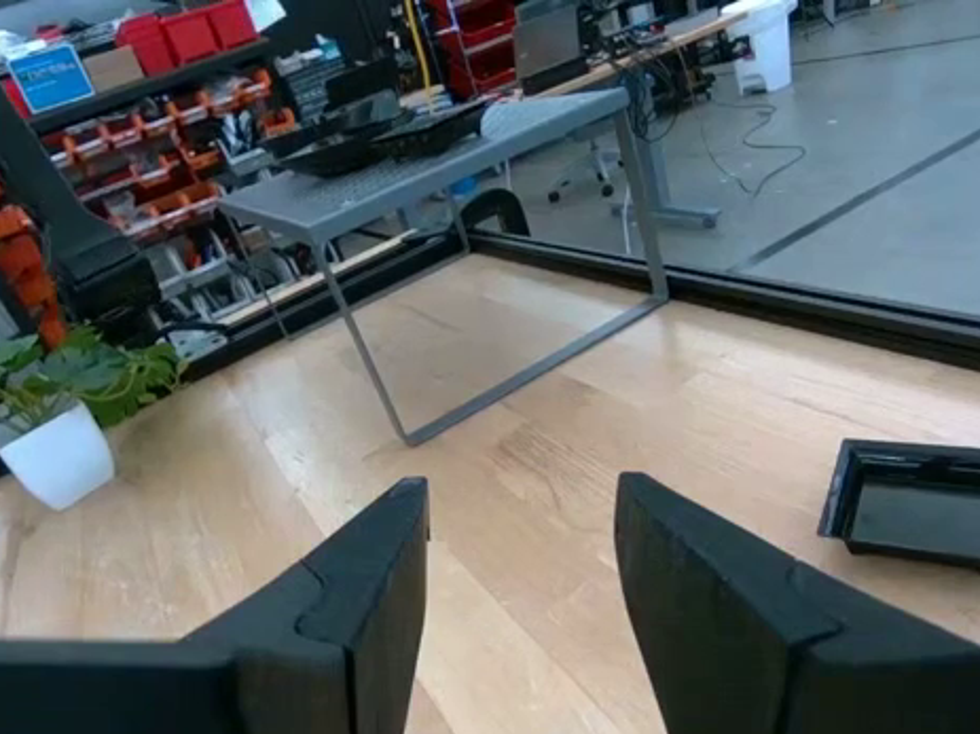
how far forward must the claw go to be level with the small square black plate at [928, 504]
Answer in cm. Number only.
13.7
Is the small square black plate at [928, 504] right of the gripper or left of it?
right
